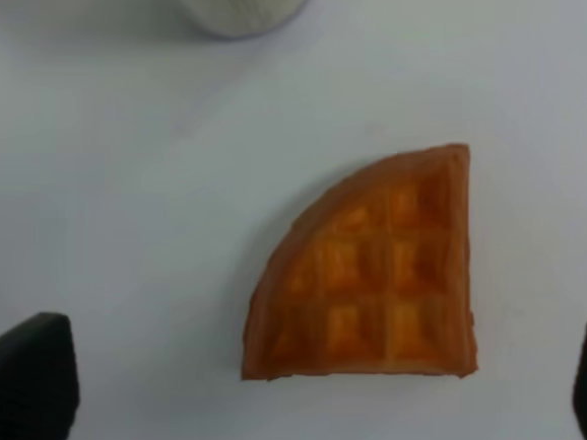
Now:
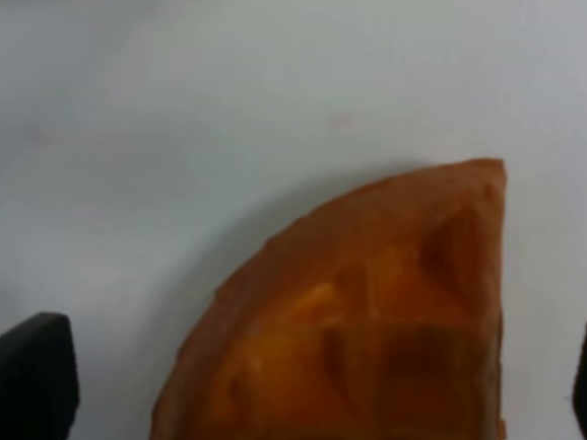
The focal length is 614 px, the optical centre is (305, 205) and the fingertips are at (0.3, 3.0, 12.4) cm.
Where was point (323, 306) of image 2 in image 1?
[359, 223]
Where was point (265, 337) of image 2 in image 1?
[326, 239]
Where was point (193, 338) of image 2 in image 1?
[277, 251]
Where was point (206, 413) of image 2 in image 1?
[290, 285]
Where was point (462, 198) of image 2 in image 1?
[441, 160]
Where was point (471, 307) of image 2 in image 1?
[446, 224]
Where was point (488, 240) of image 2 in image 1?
[455, 183]
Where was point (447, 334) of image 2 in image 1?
[432, 241]
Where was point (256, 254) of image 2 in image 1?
[319, 198]
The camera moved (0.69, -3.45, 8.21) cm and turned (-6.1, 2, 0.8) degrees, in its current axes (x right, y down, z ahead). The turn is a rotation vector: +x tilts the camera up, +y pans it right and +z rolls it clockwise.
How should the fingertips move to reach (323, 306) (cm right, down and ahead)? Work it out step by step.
Match in image 1: (359, 223)
Lens distortion: small
Corrected for the turn = (359, 223) rotated by (6.1, -2, -0.8) degrees = (337, 157)
Shift in y = 157 - 306 = -149 px
Pixels from centre = 157 - 205 = -48 px
Depth = (focal length * move down - pixels from centre * move ahead) / shift = (614 * (-3.45) - (-48) * 8.21) / (-149) = (-2118.3 - (-394.08)) / (-149) = -1724.22 / (-149) = 11.6 cm
Right of the camera = (x - centre x) * depth / focal length = (323 - 305) * 11.6 / 614 = 0.3 cm
Down from the camera = (y - centre y) * depth / focal length = (306 - 205) * 11.6 / 614 = 1.9 cm
From the fingertips = (right, down, depth) - fingertips = (0.3, 1.9, 11.6) - (0.3, 3.0, 12.4) = (0.0, -1.1, -0.8) cm
Would closing now pinch that exact spot? maybe
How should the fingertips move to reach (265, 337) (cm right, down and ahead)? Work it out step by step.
Match in image 1: (326, 239)
Lens distortion: small
Corrected for the turn = (326, 239) rotated by (6.1, -2, -0.8) degrees = (305, 173)
Shift in y = 173 - 337 = -164 px
Pixels from centre = 173 - 205 = -32 px
Depth = (focal length * move down - pixels from centre * move ahead) / shift = (614 * (-3.45) - (-32) * 8.21) / (-164) = (-2118.3 - (-262.72)) / (-164) = -1855.58 / (-164) = 11.3 cm
Right of the camera = (x - centre x) * depth / focal length = (265 - 305) * 11.3 / 614 = -0.7 cm
Down from the camera = (y - centre y) * depth / focal length = (337 - 205) * 11.3 / 614 = 2.4 cm
From the fingertips = (right, down, depth) - fingertips = (-0.7, 2.4, 11.3) - (0.3, 3.0, 12.4) = (-1.0, -0.6, -1.1) cm
Would closing now pinch that exact spot? yes
